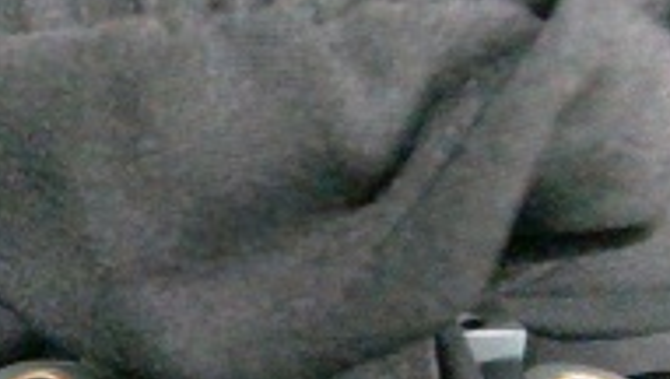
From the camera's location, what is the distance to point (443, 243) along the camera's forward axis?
0.073 meters

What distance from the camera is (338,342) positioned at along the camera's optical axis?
0.235 feet

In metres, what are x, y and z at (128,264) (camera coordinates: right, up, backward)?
(-0.021, -0.008, -0.076)

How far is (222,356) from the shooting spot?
0.071 meters

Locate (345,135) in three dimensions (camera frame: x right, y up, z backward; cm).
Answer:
(0.1, 0.5, -7.5)

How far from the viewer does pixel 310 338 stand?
0.071 meters

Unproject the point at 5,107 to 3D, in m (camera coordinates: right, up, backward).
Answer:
(-0.034, 0.009, -0.076)

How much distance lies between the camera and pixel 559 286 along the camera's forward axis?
3.73 inches

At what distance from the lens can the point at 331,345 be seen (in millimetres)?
71

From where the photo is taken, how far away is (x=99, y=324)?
0.075 metres

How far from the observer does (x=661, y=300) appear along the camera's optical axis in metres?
0.099

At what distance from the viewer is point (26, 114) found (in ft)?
0.250
